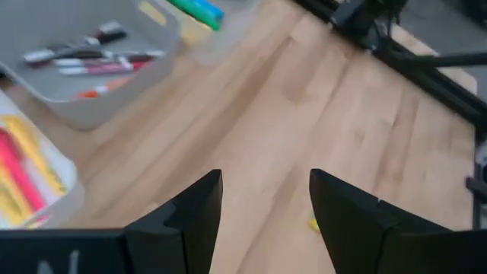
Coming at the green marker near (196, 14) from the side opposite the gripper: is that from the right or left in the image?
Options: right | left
left

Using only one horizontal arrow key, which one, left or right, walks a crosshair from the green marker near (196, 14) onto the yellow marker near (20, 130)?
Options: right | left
left

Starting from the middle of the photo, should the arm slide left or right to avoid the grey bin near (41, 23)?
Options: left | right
right

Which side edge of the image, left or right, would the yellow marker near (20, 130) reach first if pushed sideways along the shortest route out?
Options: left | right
left

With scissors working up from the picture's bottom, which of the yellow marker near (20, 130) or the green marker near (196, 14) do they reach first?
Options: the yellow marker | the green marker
the yellow marker

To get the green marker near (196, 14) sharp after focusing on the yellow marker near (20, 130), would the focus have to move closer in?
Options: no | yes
no

